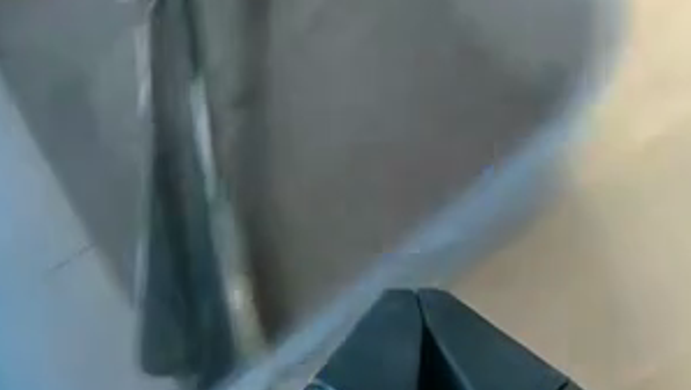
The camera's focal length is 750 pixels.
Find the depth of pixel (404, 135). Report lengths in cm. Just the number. 19.9
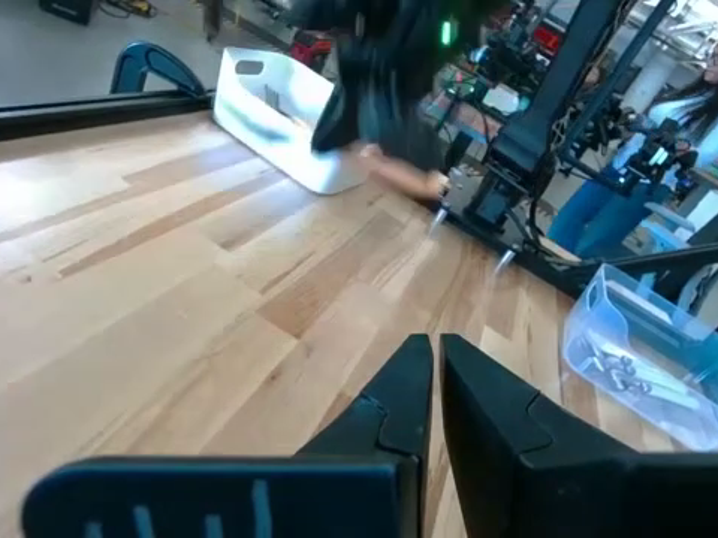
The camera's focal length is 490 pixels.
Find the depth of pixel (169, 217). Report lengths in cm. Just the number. 40.7
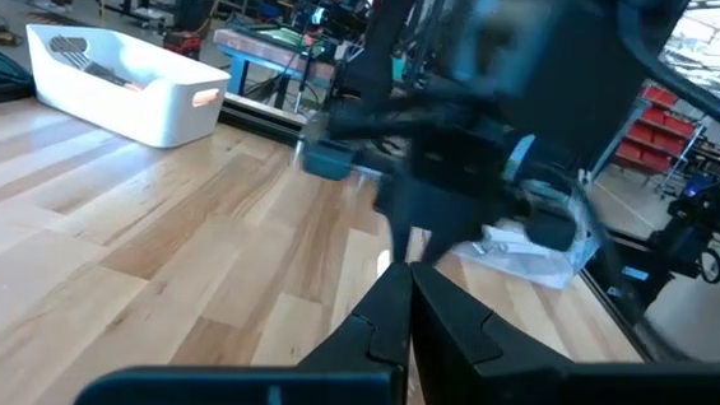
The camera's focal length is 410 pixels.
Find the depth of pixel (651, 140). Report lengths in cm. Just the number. 373.5
